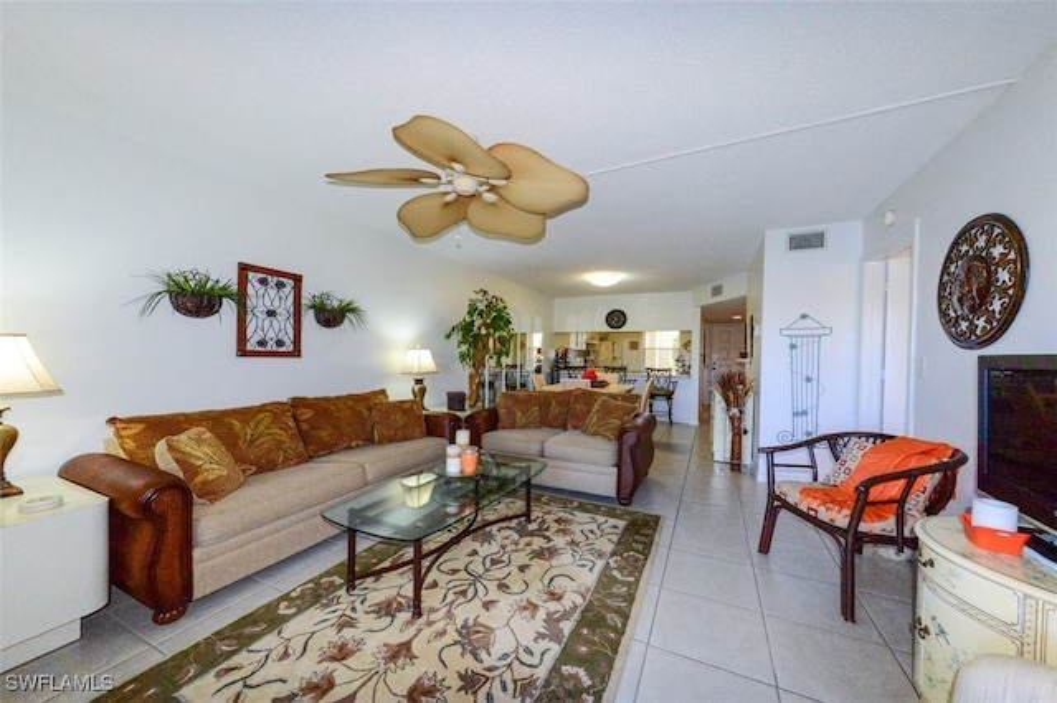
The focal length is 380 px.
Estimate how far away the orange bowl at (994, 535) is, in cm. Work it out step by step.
Edge pixels: (959, 520), (1026, 542)
Real span ≈ 22.6 cm
Span in pixels = √((1026 − 959)² + (542 − 520)²) = 71 px
Depth = focal length × real span / span in pixels = 380 × 22.6 / 71 = 121.0 cm
